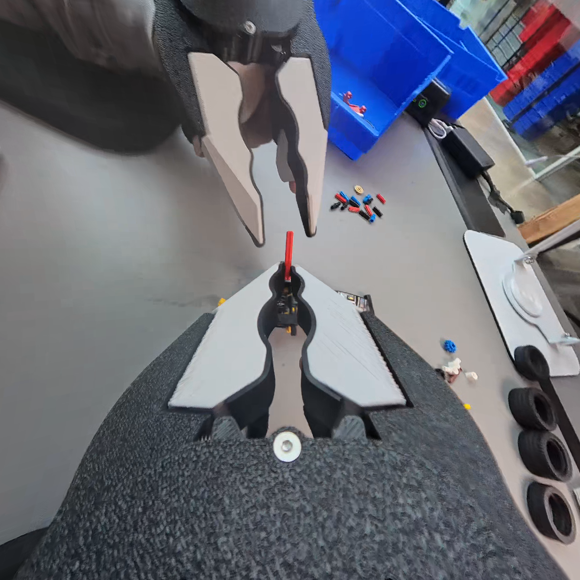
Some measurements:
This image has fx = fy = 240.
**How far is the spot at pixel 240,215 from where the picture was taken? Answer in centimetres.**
14.8 cm.

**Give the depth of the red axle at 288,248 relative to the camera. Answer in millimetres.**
145 mm.

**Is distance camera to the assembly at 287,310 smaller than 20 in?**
Yes.

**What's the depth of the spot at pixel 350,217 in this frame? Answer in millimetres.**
302 mm.

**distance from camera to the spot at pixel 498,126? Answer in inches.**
132.1 in.

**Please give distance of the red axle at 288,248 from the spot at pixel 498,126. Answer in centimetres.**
485.5 cm.

